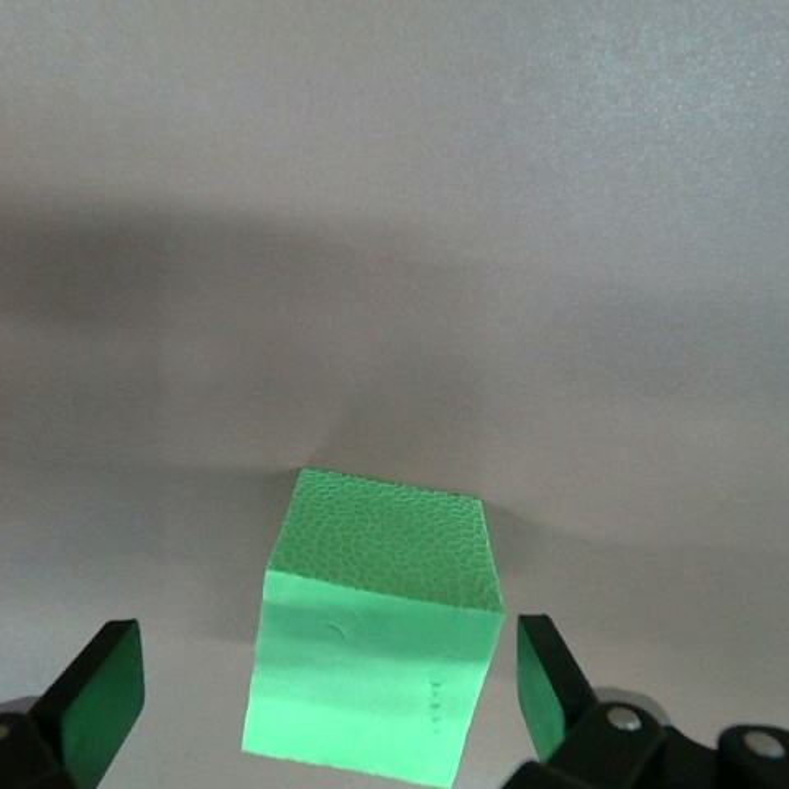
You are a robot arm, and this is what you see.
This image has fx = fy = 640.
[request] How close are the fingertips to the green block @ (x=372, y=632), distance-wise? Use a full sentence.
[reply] The straight-line distance between the gripper tips and the green block @ (x=372, y=632) is 1.3 cm.
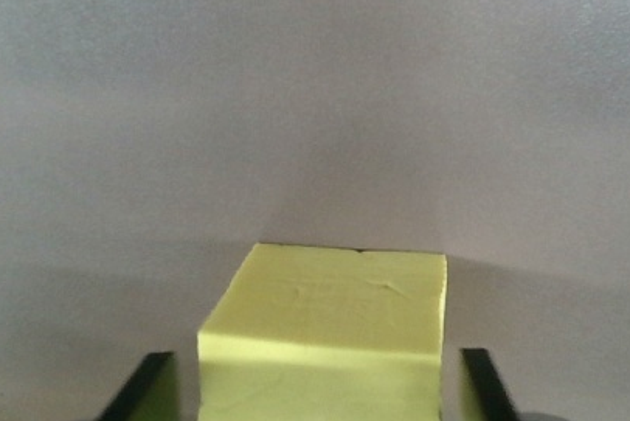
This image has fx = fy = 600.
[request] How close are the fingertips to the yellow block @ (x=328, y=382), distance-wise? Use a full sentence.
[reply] The straight-line distance between the gripper tips and the yellow block @ (x=328, y=382) is 2.9 cm.
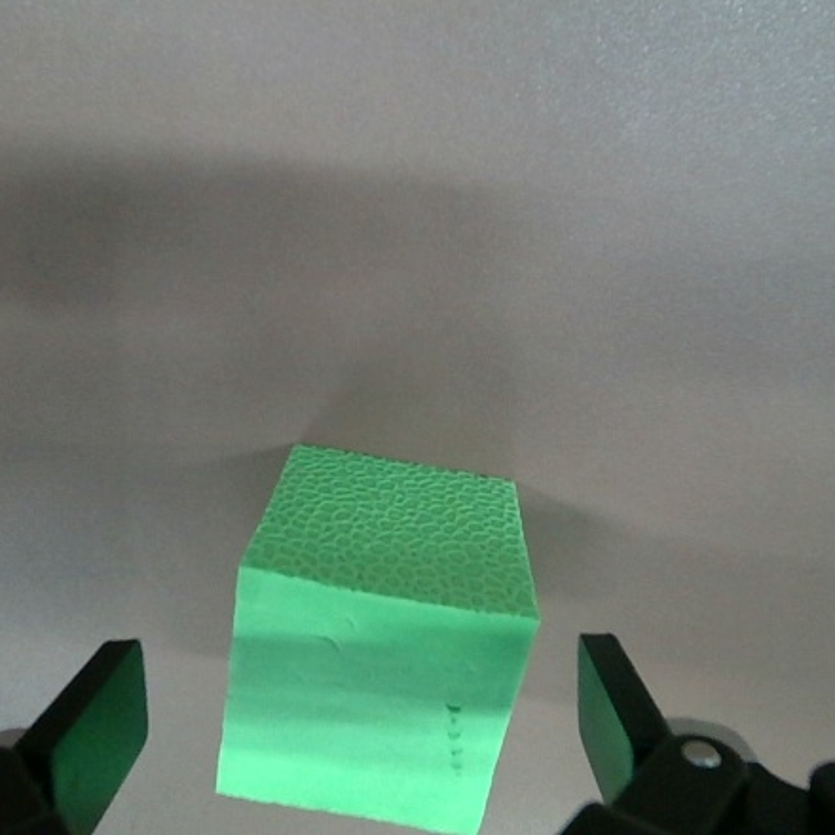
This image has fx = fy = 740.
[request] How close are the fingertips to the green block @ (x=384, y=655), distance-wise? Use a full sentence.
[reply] The straight-line distance between the gripper tips and the green block @ (x=384, y=655) is 2.0 cm.
